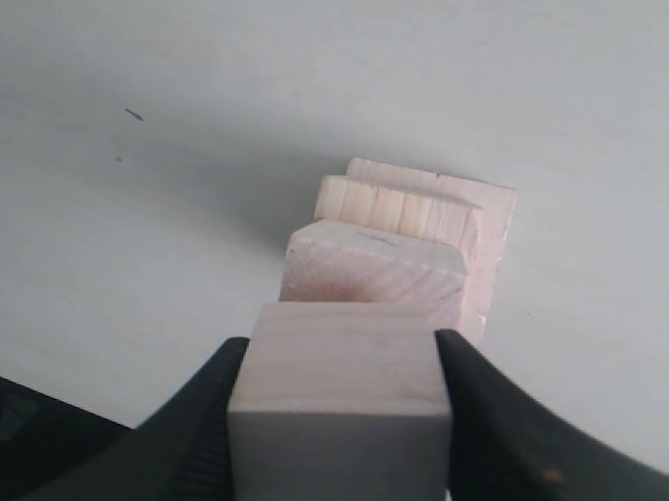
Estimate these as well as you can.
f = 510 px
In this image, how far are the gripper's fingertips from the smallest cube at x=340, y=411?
Around 0.024 metres
